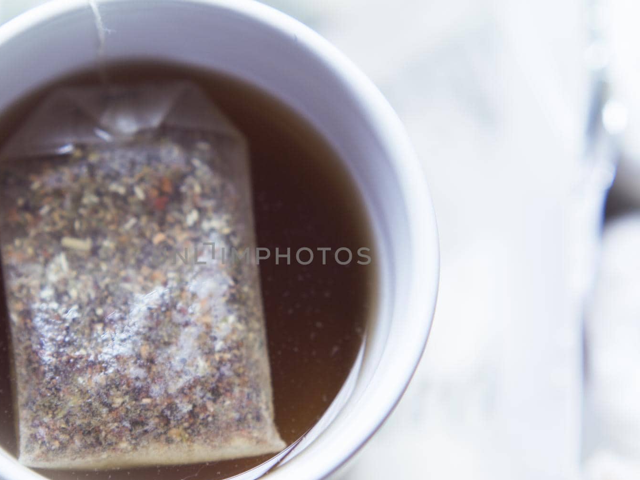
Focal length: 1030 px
| depth reading for the tea bag (mm) | 166 |
| the tea bag width (real) (mm) | 41 |
| true length of the tea bag (mm) | 61 |
